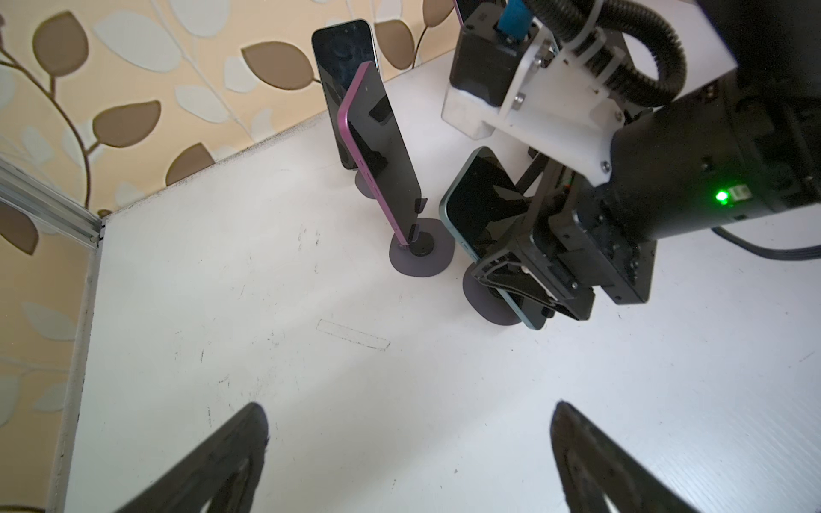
Q1. If we keep only the pixel columns to the left of the teal-edged phone at <483, 200>'s center, is the taller phone at <343, 43>'s center kept?
[a] yes
[b] no
A1. a

Q2. Which direction should the purple-edged phone at <369, 129> be pushed, toward the camera or away from the camera, so it ends up the same distance from the lens as the taller phone at <343, 43>?
[a] away from the camera
[b] toward the camera
A2. a

Q3. If the camera's near clipping plane were pushed steadily outward, which of the teal-edged phone at <483, 200> or the taller phone at <343, 43> would get clipped first?
[a] the taller phone
[b] the teal-edged phone
A3. b

